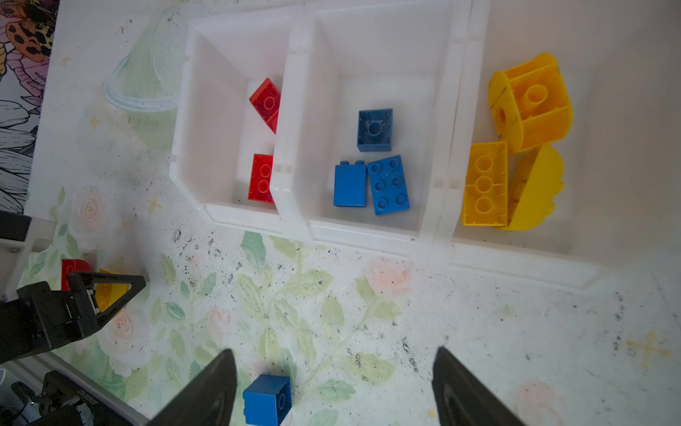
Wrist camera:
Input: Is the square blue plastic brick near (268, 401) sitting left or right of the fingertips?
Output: left
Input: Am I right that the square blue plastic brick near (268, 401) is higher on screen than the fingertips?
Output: no
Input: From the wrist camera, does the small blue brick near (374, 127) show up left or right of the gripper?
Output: right
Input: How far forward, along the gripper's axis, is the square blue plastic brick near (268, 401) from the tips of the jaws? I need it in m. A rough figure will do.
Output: 0.08 meters
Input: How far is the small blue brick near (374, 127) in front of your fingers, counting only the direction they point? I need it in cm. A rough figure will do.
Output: 18 centimeters
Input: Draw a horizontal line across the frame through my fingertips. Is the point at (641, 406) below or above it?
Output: below
